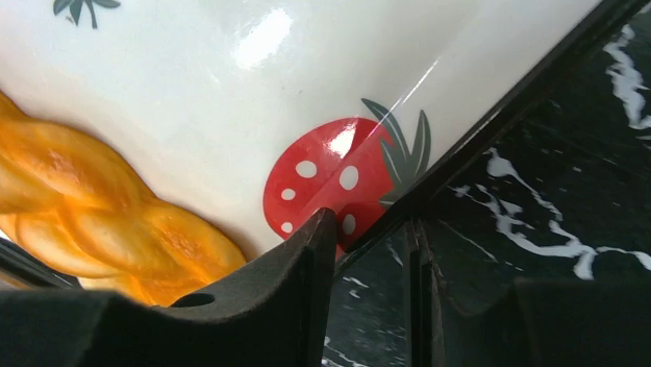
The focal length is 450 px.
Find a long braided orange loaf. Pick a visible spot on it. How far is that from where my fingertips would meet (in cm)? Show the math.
Where the fingertips would meet: at (369, 217), depth ≈ 14.9 cm
Long braided orange loaf: at (39, 175), depth ≈ 15.3 cm
Forward = object depth − fingertip depth = 15.3 − 14.9 = 0.4 cm
Right of the fingertips ≈ -11.4 cm
Down from the fingertips ≈ -1.4 cm
Straight-line distance = √(forward² + right² + down²) = √(0.4² + (-11.4)² + (-1.4)²) = 11.5 cm
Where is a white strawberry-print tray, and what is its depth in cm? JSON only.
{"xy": [281, 48], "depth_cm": 12.6}
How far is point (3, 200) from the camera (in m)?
0.153
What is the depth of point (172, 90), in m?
0.143
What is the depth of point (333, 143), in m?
0.141
